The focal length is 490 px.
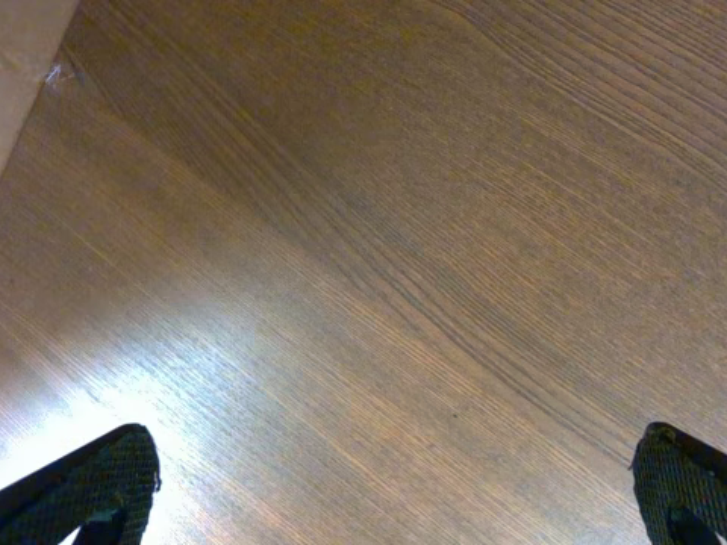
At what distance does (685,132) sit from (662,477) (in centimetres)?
25.0

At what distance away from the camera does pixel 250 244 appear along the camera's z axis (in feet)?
1.159

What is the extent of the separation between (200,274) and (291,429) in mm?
129

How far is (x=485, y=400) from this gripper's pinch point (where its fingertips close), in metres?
0.229

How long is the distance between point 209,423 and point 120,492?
30.5 centimetres

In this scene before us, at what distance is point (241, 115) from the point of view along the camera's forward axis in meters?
0.349

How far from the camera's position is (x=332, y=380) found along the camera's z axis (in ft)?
1.115

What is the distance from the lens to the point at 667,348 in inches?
10.70

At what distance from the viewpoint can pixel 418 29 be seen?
30.7cm

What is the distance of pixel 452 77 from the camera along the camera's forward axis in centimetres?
30.2

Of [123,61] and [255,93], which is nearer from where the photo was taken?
[255,93]

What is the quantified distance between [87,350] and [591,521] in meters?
0.388

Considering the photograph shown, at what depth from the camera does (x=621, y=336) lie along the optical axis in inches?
10.99

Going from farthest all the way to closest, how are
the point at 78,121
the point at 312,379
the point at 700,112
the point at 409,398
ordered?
the point at 78,121 > the point at 312,379 > the point at 409,398 > the point at 700,112

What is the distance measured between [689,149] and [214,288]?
31.9 cm

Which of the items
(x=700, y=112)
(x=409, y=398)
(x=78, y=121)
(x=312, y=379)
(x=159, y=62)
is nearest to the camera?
(x=700, y=112)

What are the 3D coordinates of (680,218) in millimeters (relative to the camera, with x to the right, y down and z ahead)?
(181, -31, 265)

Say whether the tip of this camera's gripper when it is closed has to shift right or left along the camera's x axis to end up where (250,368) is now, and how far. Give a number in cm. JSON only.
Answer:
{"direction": "left", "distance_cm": 8.7}

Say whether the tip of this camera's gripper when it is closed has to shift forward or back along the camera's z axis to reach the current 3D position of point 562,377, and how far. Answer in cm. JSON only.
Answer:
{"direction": "forward", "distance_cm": 19.7}

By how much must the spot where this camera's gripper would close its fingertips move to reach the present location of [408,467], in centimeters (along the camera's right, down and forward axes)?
(2.4, 9.6, 23.2)

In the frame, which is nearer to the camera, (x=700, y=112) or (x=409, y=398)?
(x=700, y=112)

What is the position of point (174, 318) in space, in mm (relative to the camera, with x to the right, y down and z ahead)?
(-139, 34, 377)

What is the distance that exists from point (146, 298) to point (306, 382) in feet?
0.465

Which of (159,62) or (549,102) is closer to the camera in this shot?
(549,102)

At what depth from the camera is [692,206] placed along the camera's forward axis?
0.263m

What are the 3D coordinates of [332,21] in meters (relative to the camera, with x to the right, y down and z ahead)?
(-0.020, -0.165, 0.324)

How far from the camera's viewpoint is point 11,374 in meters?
0.432
